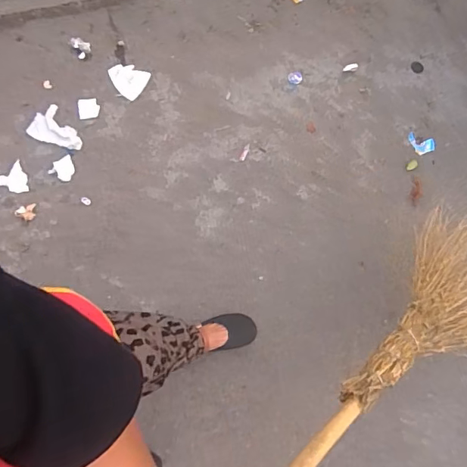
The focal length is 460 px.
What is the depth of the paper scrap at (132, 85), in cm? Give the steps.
Edge pixels: (110, 67), (143, 91)
Actual size ≈ 13.7 cm
Apparent size = √((143 − 110)² + (91 − 67)²) = 41 px
Depth = focal length × actual size / apparent size = 460 × 13.7 / 41 = 153.7 cm
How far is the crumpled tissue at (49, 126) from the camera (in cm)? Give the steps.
Edge pixels: (46, 109), (79, 150)
Actual size ≈ 16.2 cm
Apparent size = √((79 − 46)² + (150 − 109)²) = 53 px
Depth = focal length × actual size / apparent size = 460 × 16.2 / 53 = 140.6 cm
